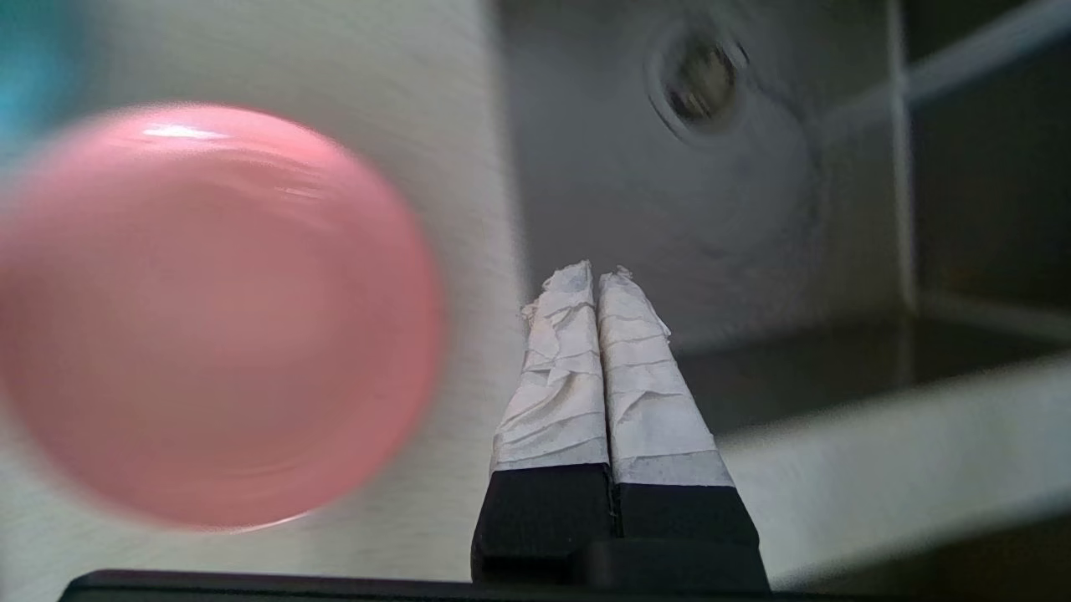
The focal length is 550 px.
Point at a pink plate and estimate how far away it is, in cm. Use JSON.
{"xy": [221, 298], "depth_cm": 26.8}
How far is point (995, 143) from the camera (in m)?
0.517
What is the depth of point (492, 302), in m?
0.304
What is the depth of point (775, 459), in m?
0.353
